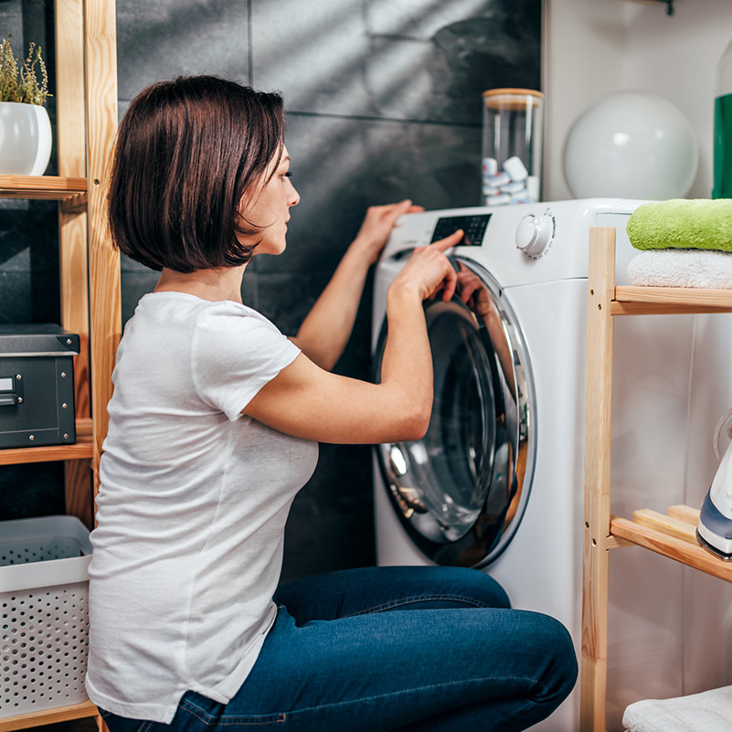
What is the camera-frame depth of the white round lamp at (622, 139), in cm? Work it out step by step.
Edge pixels: (564, 145), (697, 145)
Real size across the view ≈ 27.3 cm
Apparent size = 697 - 564 = 133 px
Focal length ≈ 840 px
Distance from the camera = focal length * real size / apparent size = 840 * 27.3 / 133 = 172.4 cm
